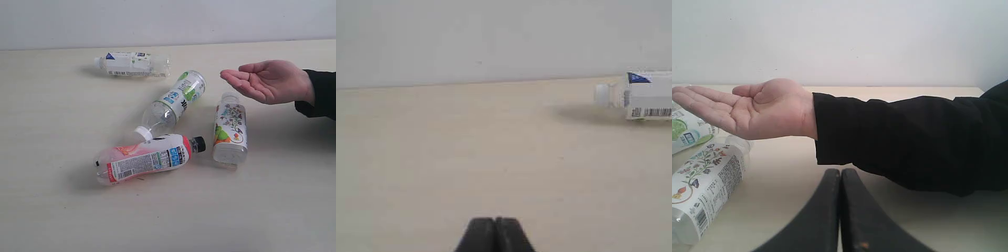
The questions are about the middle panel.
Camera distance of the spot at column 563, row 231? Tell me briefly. I'd estimate 38.6 centimeters.
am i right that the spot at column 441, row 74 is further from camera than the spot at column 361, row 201 Yes
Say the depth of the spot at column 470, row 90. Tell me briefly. The depth is 66.6 centimeters.
